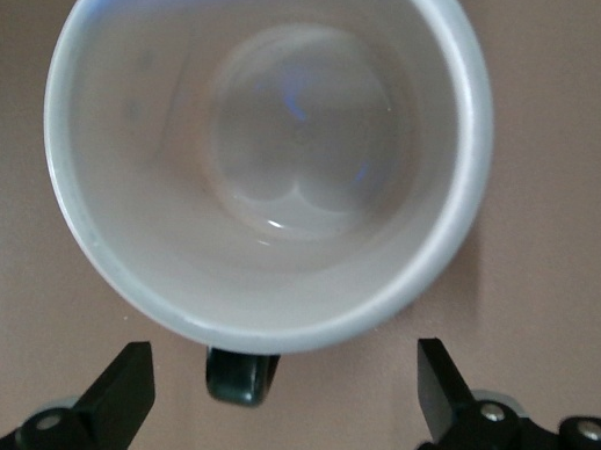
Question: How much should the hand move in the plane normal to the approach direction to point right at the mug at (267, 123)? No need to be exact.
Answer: 0.01 meters left / 0.08 meters up

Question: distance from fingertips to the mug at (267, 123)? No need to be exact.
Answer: 0.09 meters

